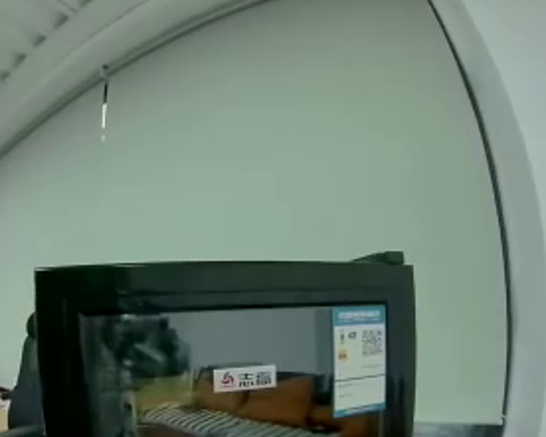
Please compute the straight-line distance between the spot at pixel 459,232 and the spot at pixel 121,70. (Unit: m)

around 1.952 metres

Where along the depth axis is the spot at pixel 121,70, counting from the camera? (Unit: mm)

around 1740 millimetres

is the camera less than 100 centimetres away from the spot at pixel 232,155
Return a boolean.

false

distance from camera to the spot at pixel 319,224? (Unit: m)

around 1.148 metres

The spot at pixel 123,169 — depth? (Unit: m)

around 1.522 metres

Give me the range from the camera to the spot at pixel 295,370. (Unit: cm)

around 26.1 centimetres

